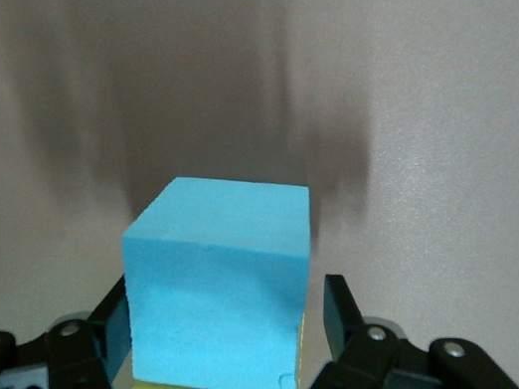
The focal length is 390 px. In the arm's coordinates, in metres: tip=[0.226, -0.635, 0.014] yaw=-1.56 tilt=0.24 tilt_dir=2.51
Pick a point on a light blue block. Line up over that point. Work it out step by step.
Light blue block: at (222, 281)
Where the gripper would land: (234, 300)
Gap right in the image ≈ 0.004 m
Gap up in the image ≈ 0.033 m
Image right, in the arm's axes = (cos(yaw), sin(yaw)) = (cos(-1.56), sin(-1.56)) = (0.011, -1.000)
Image up, in the arm's axes = (-sin(yaw), cos(yaw)) = (1.000, 0.011)
Move = gap right × image right + gap up × image up = 0.004 × (0.011, -1.000) + 0.033 × (1.000, 0.011) = (0.033, -0.004) m
Goal = tip + move = (0.226, -0.635) + (0.033, -0.004) = (0.259, -0.639) m
Length of the move = √(0.033² + (-0.004)²) = 0.033 m
Lined up before the move (within 0.02 m)? 0.033 ≥ 0.02, so no
